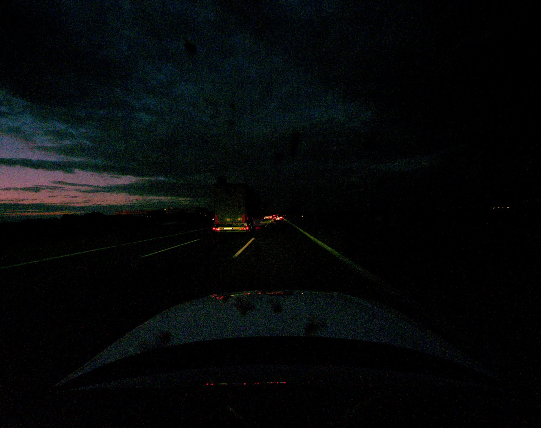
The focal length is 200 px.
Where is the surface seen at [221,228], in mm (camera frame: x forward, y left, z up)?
(15054, 3946, -1128)

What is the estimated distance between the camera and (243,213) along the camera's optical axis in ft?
45.6

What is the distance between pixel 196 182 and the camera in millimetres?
13836

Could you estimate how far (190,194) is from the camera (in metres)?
13.8

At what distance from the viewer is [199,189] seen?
13.8m

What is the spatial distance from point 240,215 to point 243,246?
4.46 meters

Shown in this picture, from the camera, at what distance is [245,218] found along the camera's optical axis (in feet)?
48.0

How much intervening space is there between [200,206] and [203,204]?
0.22m

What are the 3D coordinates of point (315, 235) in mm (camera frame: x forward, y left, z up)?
(14181, -2920, -1595)

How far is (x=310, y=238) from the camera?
1297 cm

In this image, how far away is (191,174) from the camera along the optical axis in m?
13.5

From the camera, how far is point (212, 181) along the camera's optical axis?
14.1 meters

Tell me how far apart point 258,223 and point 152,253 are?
16.6 m

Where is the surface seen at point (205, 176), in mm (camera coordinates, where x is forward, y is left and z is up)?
(13766, 4660, 2402)

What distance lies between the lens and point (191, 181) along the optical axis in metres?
13.6
